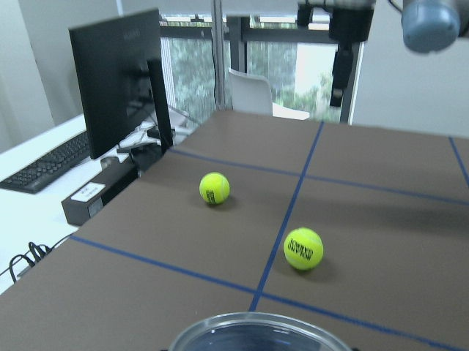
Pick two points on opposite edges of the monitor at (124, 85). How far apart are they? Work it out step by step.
Real span ≈ 32.0 cm
Edges: (113, 18), (132, 131)
Apparent span = √((132 − 113)² + (131 − 18)²) = 115 px
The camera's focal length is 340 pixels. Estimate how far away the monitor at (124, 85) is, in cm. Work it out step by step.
Depth = focal length × real span / apparent span = 340 × 32.0 / 115 = 94.6 cm
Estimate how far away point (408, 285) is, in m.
0.571
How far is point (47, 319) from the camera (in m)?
0.512
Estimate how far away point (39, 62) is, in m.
1.915
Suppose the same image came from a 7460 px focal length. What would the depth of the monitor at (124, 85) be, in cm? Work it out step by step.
Depth = focal length × real span / apparent span = 7460 × 32.0 / 115 = 2075.8 cm
